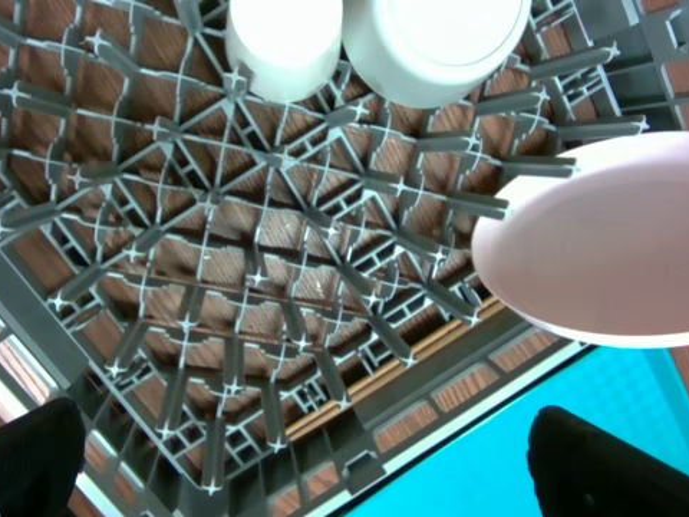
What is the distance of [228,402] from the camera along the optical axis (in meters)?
0.382

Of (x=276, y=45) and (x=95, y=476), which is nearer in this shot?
(x=276, y=45)

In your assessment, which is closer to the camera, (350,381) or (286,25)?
(286,25)

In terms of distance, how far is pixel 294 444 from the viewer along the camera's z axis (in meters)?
0.385

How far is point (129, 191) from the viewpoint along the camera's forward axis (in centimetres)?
32.7

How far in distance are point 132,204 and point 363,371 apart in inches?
8.89

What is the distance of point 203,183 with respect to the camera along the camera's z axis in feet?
1.114

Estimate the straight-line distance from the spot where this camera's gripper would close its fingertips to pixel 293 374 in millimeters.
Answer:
302

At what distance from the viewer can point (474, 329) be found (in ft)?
1.282

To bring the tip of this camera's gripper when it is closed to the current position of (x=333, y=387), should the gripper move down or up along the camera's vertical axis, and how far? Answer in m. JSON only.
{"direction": "down", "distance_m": 0.060}

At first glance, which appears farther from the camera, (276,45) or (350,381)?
(350,381)

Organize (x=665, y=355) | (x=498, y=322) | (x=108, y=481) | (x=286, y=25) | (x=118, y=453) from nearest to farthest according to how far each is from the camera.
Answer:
(x=286, y=25) < (x=108, y=481) < (x=118, y=453) < (x=498, y=322) < (x=665, y=355)

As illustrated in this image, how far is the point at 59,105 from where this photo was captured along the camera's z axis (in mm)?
280

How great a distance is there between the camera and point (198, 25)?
313 mm

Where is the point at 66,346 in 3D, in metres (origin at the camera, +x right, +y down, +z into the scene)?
(-0.205, 0.065, 0.326)

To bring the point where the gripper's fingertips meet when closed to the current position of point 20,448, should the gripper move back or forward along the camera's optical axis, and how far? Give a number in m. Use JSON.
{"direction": "back", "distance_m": 0.024}

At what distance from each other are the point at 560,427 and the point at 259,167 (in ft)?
0.960

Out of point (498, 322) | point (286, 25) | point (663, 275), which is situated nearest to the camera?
point (286, 25)

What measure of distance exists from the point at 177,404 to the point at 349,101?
258 mm

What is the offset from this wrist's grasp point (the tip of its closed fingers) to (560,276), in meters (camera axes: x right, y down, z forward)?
(0.142, -0.023, 0.206)

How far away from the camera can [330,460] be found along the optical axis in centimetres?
35.1

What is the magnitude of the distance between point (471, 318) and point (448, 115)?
15.7cm

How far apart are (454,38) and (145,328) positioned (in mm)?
288

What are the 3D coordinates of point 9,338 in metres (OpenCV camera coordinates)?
(-0.215, 0.051, 0.280)

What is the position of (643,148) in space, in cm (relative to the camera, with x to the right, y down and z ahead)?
(20.6, -7.6, 33.7)

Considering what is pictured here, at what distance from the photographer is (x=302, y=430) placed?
38.6 centimetres

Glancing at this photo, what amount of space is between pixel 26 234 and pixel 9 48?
12.8 cm
